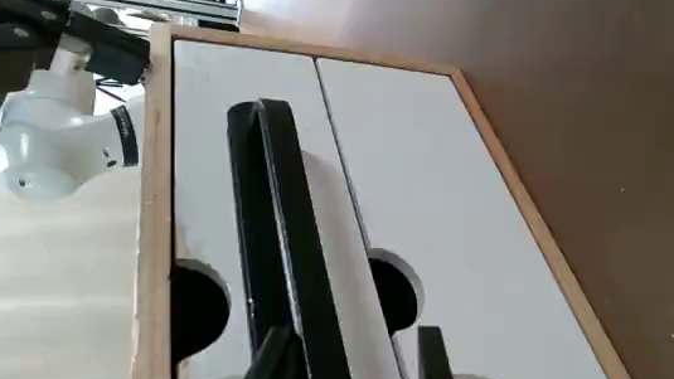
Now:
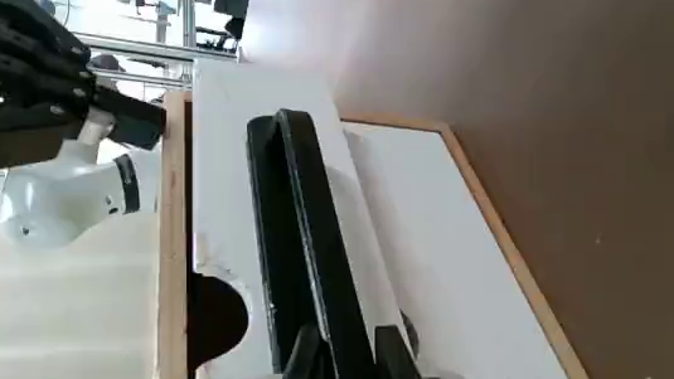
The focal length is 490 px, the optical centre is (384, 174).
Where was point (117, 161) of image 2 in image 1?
[114, 113]
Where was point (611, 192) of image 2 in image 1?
[640, 135]
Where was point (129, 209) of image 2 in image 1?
[127, 163]
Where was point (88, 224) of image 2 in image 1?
[86, 177]
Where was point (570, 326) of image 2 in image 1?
[587, 281]
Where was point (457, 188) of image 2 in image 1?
[468, 134]
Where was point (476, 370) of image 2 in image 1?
[487, 325]
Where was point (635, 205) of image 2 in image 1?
[668, 149]
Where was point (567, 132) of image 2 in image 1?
[592, 71]
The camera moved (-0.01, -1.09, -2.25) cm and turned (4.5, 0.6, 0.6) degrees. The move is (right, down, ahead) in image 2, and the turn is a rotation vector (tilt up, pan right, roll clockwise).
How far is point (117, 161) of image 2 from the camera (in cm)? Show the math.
Same point in image 1: (114, 113)
Lens distortion: small
With the camera's turn undone = (114, 113) rotated by (-4.5, -0.6, -0.6) degrees = (109, 154)
Disparity in x = 109 - 117 = -8 px, too small to triangulate
Depth by eye ≈ 71.7 cm
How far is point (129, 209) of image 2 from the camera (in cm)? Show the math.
Same point in image 1: (127, 163)
Lens distortion: small
With the camera's turn undone = (127, 163) rotated by (-4.5, -0.6, -0.6) degrees = (120, 204)
Disparity in x = 120 - 129 = -9 px, too small to triangulate
Depth by eye ≈ 73.6 cm
